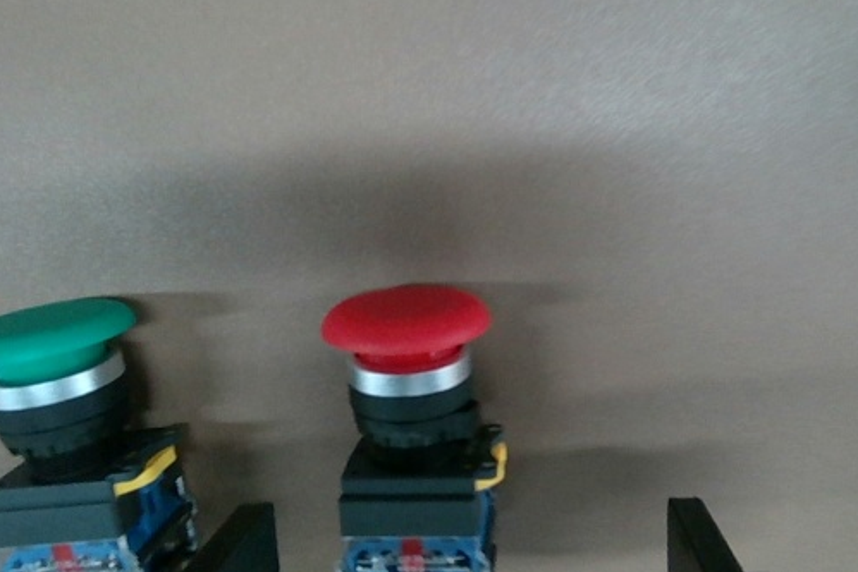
**To tow the green-capped button at 40,344 farther from the red button at 406,328, which way should the robot drag it, right or left?**
left

**Seen by the camera, which item is not farther left, the green-capped button at 40,344 or the red button at 406,328?**
the red button

